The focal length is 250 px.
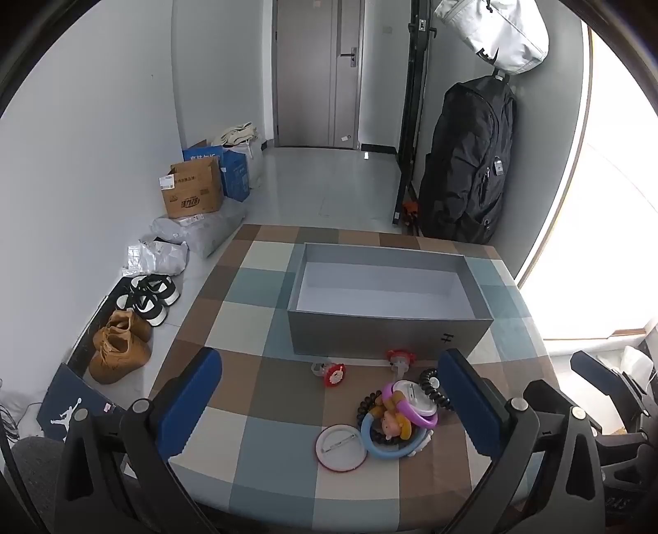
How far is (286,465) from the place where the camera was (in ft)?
0.510

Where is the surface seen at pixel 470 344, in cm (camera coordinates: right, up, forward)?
(13.8, -6.2, 21.3)

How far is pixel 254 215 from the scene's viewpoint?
126.4cm

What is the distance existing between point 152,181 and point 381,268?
1.135 m

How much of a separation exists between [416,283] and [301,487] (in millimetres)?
246

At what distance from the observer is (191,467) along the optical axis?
0.141m

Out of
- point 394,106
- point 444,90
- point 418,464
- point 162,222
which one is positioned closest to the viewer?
point 418,464

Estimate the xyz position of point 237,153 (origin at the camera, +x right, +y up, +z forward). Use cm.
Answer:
(-51.6, 72.0, 123.9)

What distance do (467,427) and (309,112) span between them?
8.576ft

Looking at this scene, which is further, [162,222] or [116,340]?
[162,222]

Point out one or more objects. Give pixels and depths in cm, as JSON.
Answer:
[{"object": "checked tablecloth", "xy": [255, 394], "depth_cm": 20.0}]

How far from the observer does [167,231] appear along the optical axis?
0.950m

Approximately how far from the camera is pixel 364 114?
201.9 centimetres

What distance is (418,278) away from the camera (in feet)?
0.940

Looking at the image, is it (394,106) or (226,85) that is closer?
(226,85)

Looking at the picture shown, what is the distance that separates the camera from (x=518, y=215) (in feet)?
1.367

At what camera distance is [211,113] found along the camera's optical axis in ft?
4.021

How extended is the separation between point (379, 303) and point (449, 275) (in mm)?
93
